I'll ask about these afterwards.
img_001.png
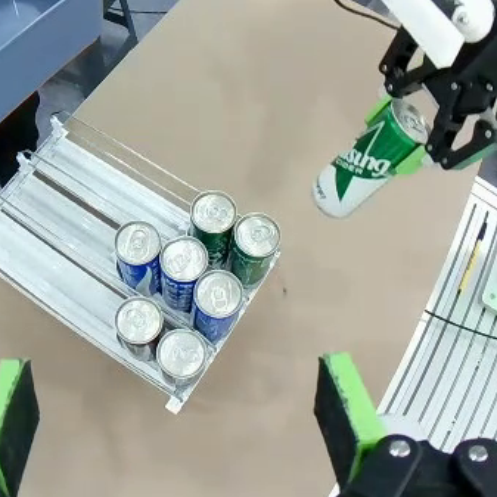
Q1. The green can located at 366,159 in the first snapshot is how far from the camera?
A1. 46.2 cm

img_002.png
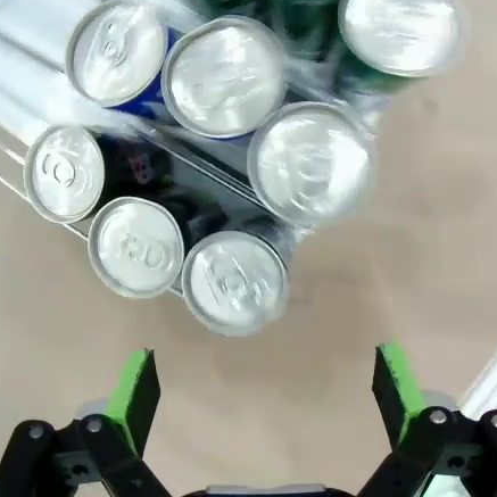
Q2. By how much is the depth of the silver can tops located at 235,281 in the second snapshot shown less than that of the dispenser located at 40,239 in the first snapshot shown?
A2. 50.9 cm

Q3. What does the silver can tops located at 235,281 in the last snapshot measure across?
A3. 5.3 cm

